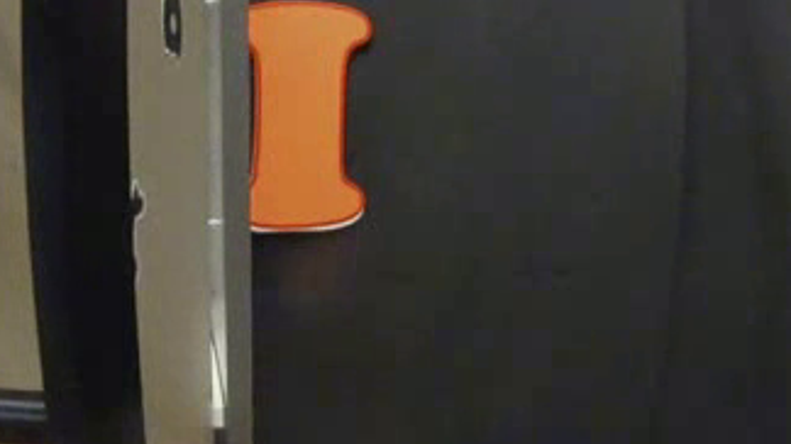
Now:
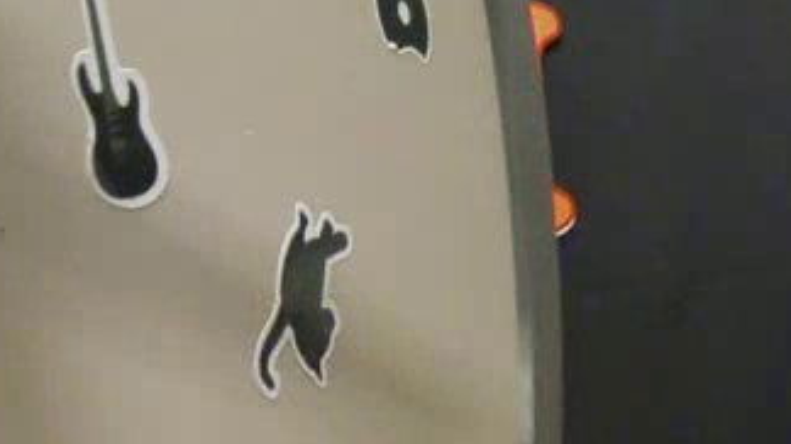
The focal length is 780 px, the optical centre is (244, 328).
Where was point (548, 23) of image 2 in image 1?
[360, 30]
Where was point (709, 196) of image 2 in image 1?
[495, 200]
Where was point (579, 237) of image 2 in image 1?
[361, 230]
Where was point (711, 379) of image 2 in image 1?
[484, 370]
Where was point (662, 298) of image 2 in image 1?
[440, 291]
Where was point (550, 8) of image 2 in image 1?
[365, 16]
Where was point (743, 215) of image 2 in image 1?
[528, 220]
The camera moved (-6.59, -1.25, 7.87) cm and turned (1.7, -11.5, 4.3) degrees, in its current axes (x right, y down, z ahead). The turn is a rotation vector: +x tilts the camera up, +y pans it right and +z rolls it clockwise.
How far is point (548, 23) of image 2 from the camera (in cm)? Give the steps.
Match in image 1: (360, 30)
Lens distortion: too large to triangulate
Depth by eye ~ 84.0 cm
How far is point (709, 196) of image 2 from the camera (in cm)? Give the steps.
Match in image 1: (495, 200)
Lens distortion: too large to triangulate
Depth by eye ~ 86.9 cm
